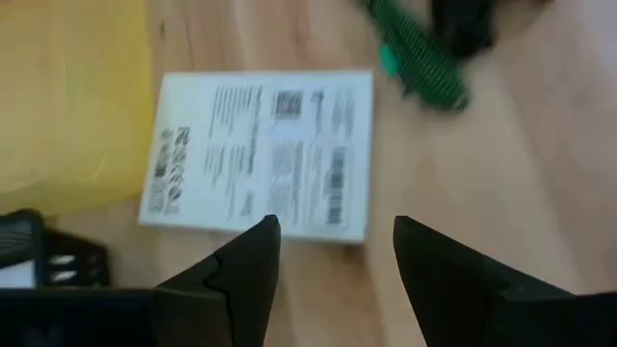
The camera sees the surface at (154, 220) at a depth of 15.7 cm.
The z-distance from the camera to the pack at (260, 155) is 15.3 cm.
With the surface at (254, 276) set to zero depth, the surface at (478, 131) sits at 8.2 cm.
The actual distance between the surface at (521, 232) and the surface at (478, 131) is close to 5.2 cm.
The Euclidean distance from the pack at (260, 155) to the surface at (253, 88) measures 3.7 cm.
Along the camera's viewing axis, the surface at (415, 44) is 15.8 cm out.
